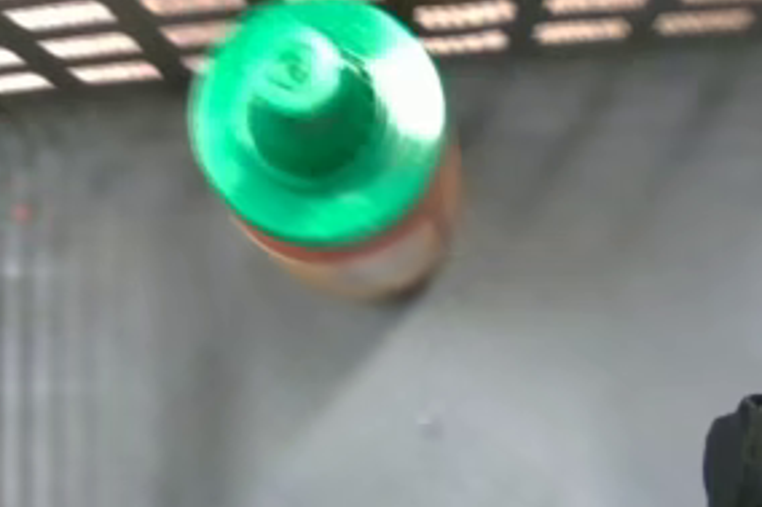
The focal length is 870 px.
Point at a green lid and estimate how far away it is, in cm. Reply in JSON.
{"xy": [315, 116], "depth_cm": 15.8}
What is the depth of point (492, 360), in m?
0.276
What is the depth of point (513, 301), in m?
0.279
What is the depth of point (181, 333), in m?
0.289
